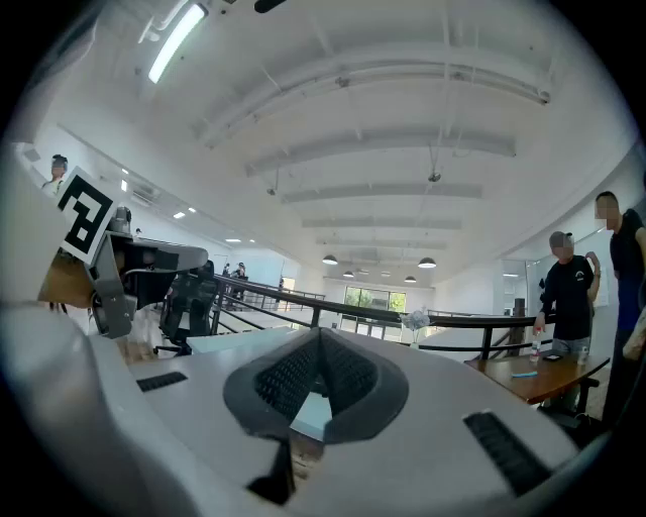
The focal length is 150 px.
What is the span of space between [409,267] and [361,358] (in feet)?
22.96

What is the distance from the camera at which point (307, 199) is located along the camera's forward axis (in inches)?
160.14

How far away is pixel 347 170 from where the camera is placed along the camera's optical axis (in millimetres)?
3010

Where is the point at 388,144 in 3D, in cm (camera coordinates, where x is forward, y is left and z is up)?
(215.2, -110.7, 186.1)

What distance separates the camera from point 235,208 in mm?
3857

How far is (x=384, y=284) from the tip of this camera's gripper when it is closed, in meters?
6.66

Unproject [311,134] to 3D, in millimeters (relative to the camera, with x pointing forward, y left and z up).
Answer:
(2328, 209, 2148)

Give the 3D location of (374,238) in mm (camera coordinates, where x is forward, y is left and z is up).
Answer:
(5318, -1873, 557)

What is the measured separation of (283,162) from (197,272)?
2.81 metres

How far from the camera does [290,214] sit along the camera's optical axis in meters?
5.04

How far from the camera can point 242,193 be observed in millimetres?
3708

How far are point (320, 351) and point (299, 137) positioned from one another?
10.610 feet

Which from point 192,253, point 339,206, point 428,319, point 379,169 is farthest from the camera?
point 339,206

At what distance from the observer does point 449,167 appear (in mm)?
2177

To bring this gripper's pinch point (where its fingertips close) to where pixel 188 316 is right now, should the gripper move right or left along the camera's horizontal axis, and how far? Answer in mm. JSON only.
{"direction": "left", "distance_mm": 1211}

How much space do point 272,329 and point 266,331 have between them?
7.4 cm

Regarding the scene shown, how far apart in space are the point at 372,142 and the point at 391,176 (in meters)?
0.92

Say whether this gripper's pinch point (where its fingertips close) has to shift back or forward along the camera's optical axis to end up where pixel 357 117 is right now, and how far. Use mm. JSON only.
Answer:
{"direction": "forward", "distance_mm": 1775}

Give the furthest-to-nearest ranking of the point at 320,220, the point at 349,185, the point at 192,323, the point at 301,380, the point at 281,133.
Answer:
the point at 320,220
the point at 349,185
the point at 281,133
the point at 192,323
the point at 301,380

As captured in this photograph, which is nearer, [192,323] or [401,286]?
[192,323]

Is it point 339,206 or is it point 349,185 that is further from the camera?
point 339,206

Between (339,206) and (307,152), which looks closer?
(307,152)

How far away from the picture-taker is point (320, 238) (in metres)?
6.03

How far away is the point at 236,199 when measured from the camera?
12.214 ft

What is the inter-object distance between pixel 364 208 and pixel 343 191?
2.679 ft

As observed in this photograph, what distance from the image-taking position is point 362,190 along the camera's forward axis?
3.50 m

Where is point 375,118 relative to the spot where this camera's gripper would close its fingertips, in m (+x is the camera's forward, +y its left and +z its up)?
(1.728, -0.831, 2.164)
